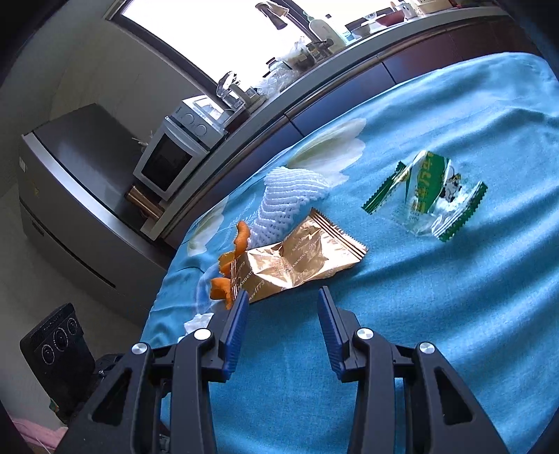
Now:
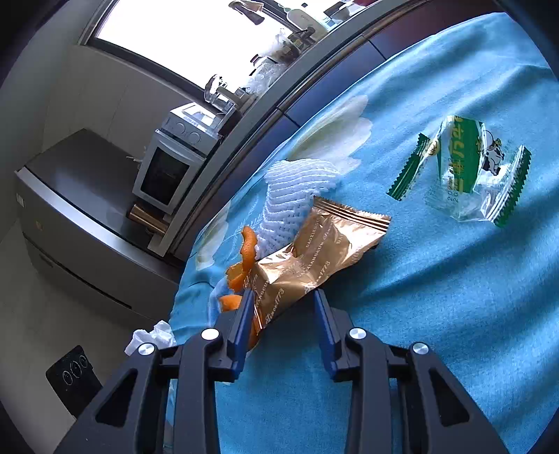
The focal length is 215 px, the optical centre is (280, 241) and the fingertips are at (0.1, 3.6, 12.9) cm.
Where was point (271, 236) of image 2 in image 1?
[263, 231]
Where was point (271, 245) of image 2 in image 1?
[262, 239]
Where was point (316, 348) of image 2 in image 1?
[294, 336]
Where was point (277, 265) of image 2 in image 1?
[264, 259]
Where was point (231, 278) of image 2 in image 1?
[222, 264]
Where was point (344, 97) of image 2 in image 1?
[346, 117]
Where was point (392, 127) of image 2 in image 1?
[381, 151]
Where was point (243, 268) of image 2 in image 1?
[235, 256]
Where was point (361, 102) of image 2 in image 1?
[359, 124]
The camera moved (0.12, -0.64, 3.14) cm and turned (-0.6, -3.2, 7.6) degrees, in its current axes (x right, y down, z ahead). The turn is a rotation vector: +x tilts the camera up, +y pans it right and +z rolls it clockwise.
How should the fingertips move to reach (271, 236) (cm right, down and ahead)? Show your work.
Match in image 1: (263, 231)
Lens distortion: small
Corrected for the turn = (263, 231) rotated by (0.6, 3.2, -7.6) degrees = (274, 230)
Disparity in y = 230 - 236 = -6 px, too small to triangulate
Depth ≈ 19.7 cm
Right of the camera = (x - centre x) * depth / focal length = (271 - 280) * 19.7 / 215 = -0.8 cm
Down from the camera = (y - centre y) * depth / focal length = (236 - 241) * 19.7 / 215 = -0.5 cm
From the fingertips = (right, down, depth) - fingertips = (-0.8, -0.5, 19.7) - (0.1, 3.6, 12.9) = (-0.9, -4.1, 6.8) cm
Would closing now pinch that exact spot? no
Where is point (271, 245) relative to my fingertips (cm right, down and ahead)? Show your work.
Match in image 1: (262, 239)
Lens distortion: small
Corrected for the turn = (262, 239) rotated by (0.6, 3.2, -7.6) degrees = (274, 238)
Disparity in y = 238 - 245 = -7 px, too small to triangulate
Depth ≈ 19.8 cm
Right of the camera = (x - centre x) * depth / focal length = (271 - 280) * 19.8 / 215 = -0.8 cm
Down from the camera = (y - centre y) * depth / focal length = (245 - 241) * 19.8 / 215 = 0.4 cm
From the fingertips = (right, down, depth) - fingertips = (-0.8, 0.4, 19.8) - (0.1, 3.6, 12.9) = (-0.9, -3.2, 6.9) cm
Would closing now pinch that exact spot? no
